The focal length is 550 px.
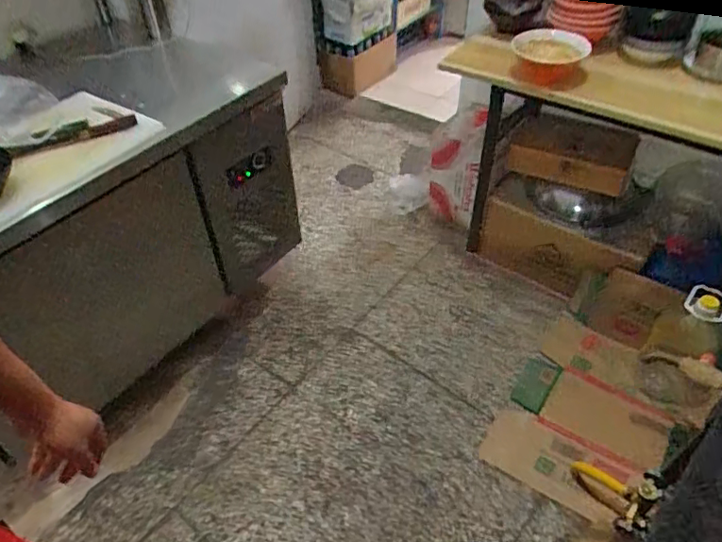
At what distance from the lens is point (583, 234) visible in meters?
1.919

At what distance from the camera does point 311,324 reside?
1894 mm

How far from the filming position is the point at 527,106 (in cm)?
155.8

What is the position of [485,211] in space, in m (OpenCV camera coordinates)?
(0.446, -0.216, 1.994)

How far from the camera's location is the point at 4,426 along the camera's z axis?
62.2cm

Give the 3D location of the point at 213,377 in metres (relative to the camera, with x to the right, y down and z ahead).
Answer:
(-0.481, 0.346, 1.759)

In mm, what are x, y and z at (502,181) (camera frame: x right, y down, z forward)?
(481, -304, 1895)

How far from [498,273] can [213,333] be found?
1.033 meters

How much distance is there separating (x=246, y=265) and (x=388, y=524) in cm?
94.7

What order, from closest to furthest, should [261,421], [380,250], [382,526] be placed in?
[382,526]
[261,421]
[380,250]

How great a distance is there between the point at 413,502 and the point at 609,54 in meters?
1.320

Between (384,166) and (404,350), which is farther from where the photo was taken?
(384,166)

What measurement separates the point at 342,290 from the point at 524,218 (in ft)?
2.254

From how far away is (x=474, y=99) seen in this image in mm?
1589

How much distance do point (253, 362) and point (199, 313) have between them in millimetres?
284

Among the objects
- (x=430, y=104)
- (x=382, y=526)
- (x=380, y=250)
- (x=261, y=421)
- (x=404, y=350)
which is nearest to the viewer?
(x=382, y=526)

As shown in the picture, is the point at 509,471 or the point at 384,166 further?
the point at 384,166

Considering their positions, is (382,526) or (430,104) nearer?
(382,526)

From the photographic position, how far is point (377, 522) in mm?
1432

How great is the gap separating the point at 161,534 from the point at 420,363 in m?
0.893

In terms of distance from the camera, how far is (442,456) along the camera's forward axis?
1.573 meters

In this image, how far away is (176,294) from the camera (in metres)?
1.565

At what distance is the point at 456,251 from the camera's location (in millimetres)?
2099
